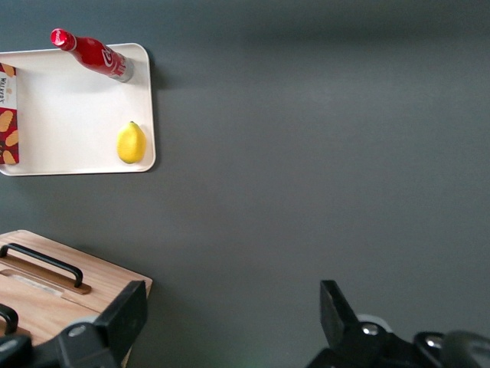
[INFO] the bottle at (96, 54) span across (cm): 5.1
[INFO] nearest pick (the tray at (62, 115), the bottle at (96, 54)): bottle
